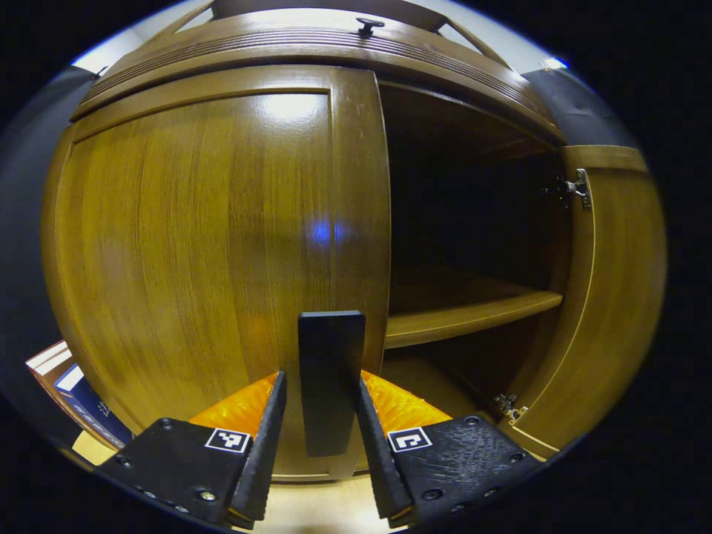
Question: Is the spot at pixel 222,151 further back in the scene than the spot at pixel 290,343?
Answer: No

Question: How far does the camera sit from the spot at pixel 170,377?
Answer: 0.123 metres

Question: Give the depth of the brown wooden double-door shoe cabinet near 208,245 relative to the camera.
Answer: 0.115 metres

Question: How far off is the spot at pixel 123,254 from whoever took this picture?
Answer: 0.098 metres

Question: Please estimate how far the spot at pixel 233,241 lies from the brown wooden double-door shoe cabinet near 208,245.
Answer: 0.016 metres

